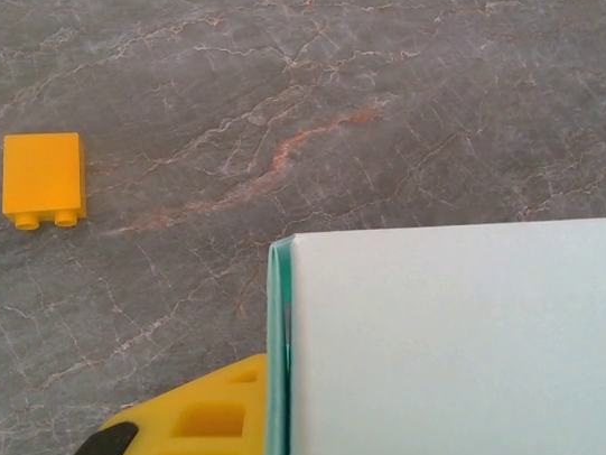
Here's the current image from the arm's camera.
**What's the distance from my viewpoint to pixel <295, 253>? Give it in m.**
0.072

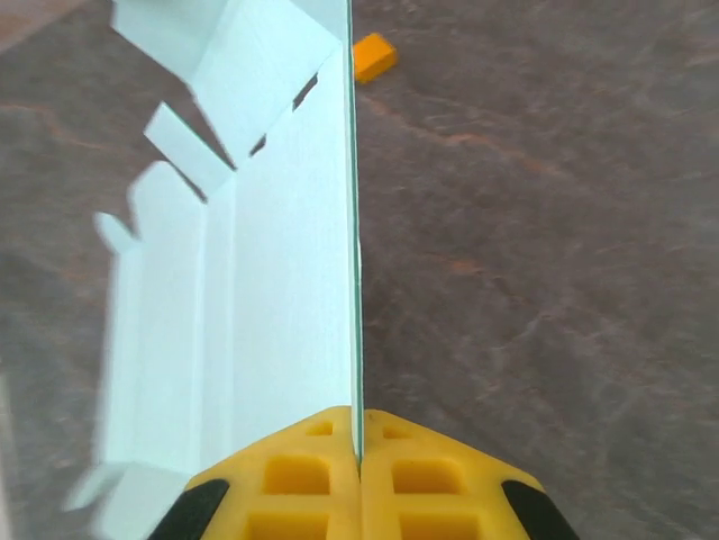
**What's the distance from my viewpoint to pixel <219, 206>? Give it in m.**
0.217

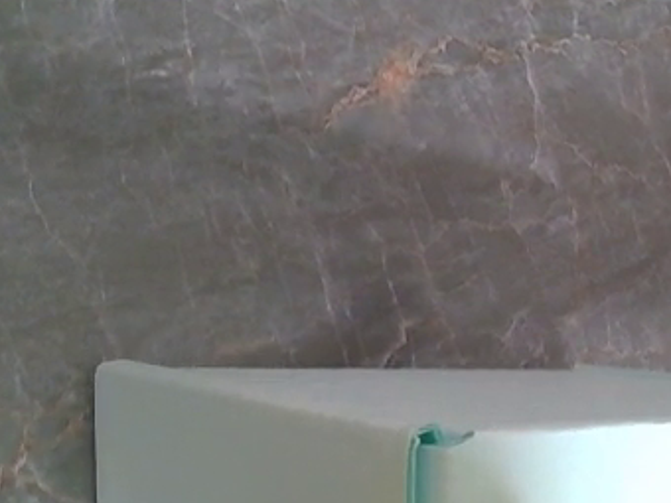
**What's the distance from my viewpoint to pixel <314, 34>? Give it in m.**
0.216

